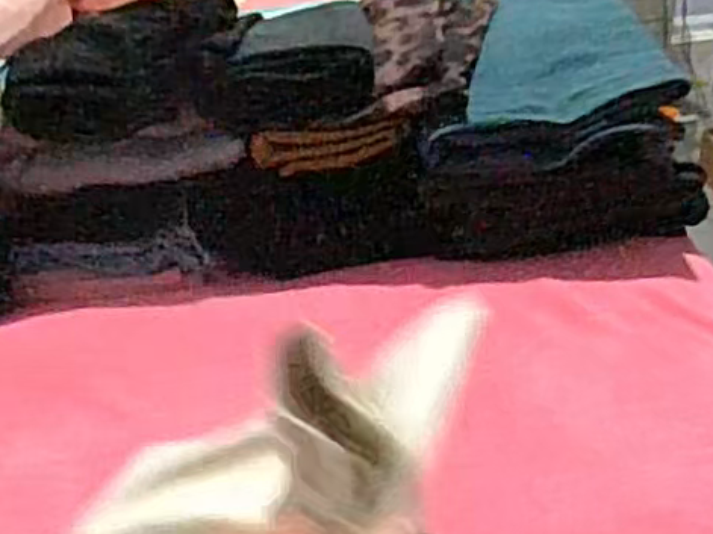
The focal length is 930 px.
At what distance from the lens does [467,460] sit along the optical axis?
0.634m

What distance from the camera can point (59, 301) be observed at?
36.00 inches

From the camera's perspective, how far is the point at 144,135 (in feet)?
2.891

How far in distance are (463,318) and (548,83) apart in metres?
0.436

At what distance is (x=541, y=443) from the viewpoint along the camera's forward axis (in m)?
0.646

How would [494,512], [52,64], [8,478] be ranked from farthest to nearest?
[52,64], [8,478], [494,512]

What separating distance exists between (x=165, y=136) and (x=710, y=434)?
546 mm

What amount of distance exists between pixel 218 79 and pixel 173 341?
0.243 metres

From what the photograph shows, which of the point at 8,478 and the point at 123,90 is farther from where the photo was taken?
the point at 123,90

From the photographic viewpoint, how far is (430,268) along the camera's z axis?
34.10 inches

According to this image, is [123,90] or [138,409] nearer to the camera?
[138,409]

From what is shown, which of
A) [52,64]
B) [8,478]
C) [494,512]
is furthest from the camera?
[52,64]

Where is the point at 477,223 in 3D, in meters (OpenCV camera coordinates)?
(0.113, -0.039, 0.861)

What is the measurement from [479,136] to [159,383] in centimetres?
35.6

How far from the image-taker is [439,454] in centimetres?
63.7

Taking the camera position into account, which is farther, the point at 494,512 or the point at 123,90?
the point at 123,90

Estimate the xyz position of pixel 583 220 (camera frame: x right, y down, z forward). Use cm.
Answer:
(21.1, -4.2, 85.4)

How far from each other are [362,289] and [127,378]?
0.724 feet

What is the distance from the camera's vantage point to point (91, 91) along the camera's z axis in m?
0.868

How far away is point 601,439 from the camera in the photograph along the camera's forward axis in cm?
64.8

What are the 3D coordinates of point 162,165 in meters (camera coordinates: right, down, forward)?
(-0.179, -0.092, 0.889)

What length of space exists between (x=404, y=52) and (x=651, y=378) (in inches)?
14.85

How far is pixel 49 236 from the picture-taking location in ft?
2.958
